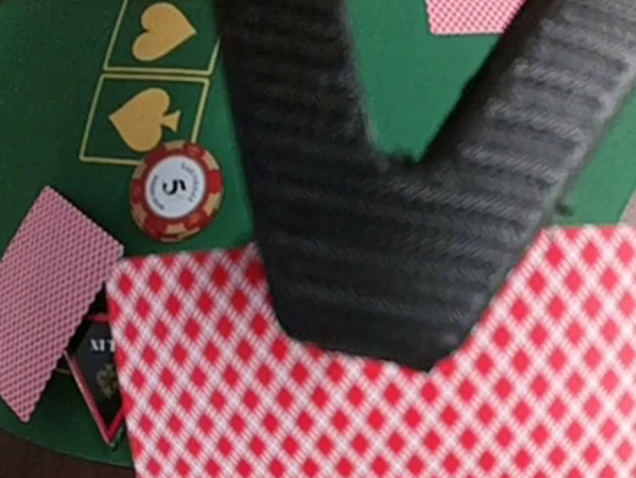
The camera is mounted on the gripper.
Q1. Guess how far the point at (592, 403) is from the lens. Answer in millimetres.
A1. It's about 57 millimetres away.

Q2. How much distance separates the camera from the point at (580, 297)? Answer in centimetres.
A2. Depth: 5.7 centimetres.

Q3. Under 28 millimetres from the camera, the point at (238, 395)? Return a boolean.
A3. false

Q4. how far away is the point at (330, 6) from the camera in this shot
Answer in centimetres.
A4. Maybe 4.1 centimetres.

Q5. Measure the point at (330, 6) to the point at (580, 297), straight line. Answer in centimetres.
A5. 3.8 centimetres or so.

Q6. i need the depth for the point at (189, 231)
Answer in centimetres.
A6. Maybe 24.3 centimetres.

